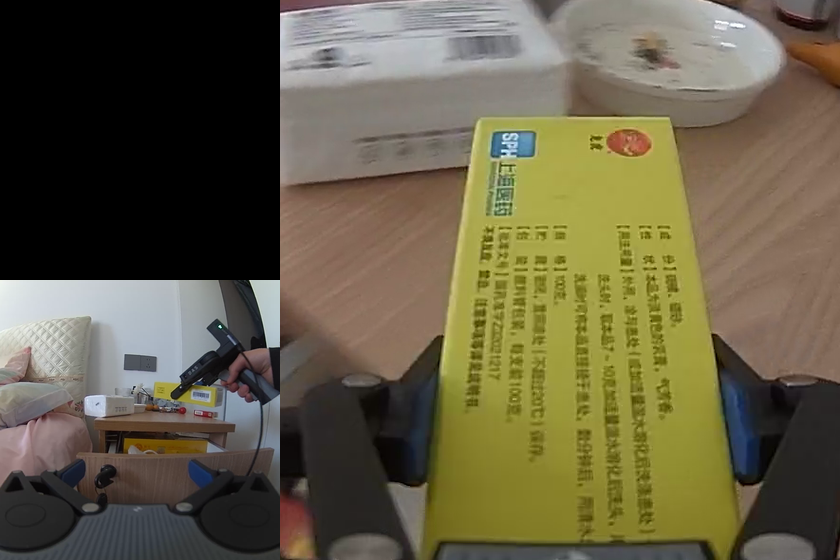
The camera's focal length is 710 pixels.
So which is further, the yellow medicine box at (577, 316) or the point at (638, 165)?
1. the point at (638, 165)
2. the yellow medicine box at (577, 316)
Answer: 1
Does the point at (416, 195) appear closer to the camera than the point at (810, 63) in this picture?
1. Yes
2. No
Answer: 1
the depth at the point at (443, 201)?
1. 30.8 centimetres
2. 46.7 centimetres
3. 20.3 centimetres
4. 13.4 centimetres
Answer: 1
